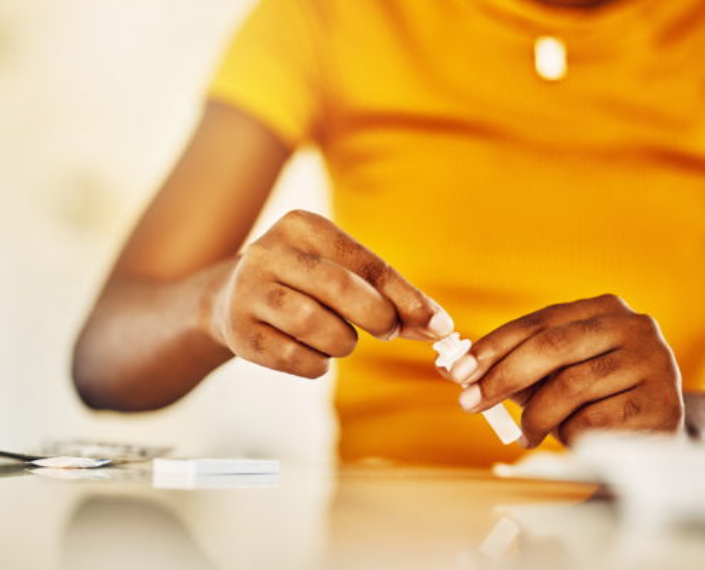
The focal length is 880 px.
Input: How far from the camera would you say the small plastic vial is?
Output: 37.9 centimetres
